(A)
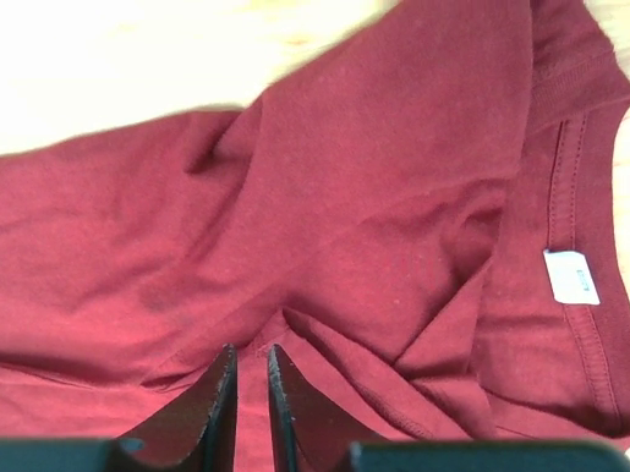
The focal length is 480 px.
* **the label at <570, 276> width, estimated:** 18 millimetres
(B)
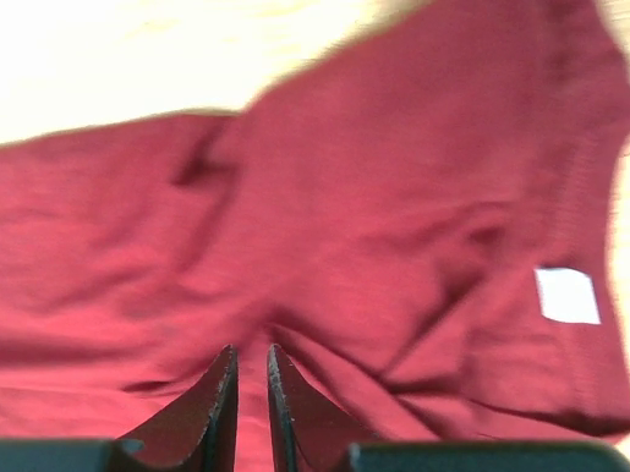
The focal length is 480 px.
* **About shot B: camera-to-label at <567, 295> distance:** 218 millimetres
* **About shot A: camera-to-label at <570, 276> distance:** 215 millimetres
